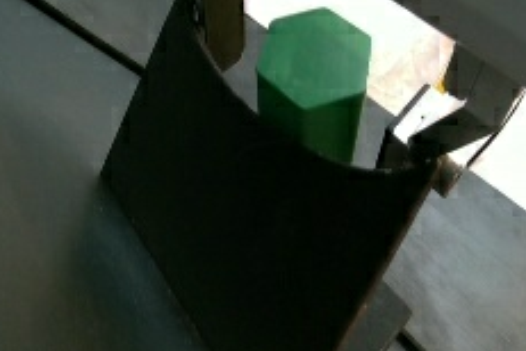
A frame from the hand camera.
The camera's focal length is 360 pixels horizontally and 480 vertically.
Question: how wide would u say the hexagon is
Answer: 3.5 centimetres

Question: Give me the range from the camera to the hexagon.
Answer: 11.6 centimetres

